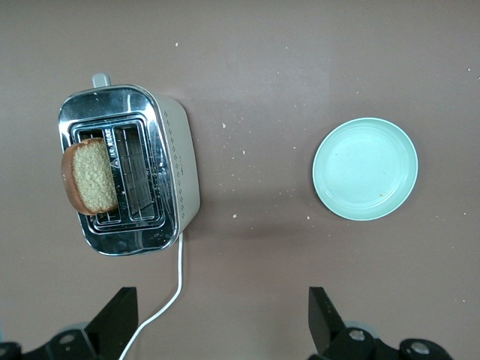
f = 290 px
> Reading the camera's view from left to right, is the gripper reached before the toaster?
no
> Turning the photo upside down by flipping it top to bottom, on which side would the toaster appear, right or left?
left
